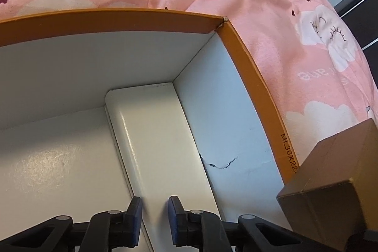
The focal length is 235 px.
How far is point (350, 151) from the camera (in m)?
0.076
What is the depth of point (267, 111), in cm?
13.4
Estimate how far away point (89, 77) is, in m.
0.152
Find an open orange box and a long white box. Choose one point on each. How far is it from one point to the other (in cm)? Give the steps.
Open orange box: at (246, 62), depth ~ 13.7 cm
Long white box: at (156, 150), depth ~ 18.2 cm
Offset in the image plane ~ 8.2 cm
Depth offset = 18.2 - 13.7 = 4.5 cm
Straight-line distance = sqrt(offset in the image plane**2 + depth offset**2) = sqrt(8.2**2 + 4.5**2) = 9.4 cm
